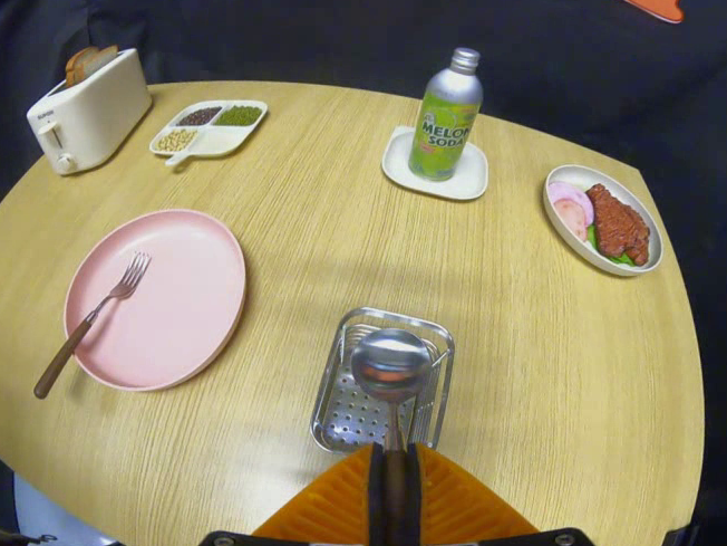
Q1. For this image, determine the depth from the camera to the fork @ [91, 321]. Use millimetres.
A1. 272

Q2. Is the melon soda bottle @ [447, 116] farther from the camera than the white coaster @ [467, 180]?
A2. Nope

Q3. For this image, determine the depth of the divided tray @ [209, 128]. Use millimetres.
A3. 450

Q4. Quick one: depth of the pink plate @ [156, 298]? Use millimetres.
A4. 317

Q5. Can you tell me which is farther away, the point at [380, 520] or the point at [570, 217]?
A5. point at [570, 217]

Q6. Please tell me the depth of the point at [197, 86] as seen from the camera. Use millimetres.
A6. 571

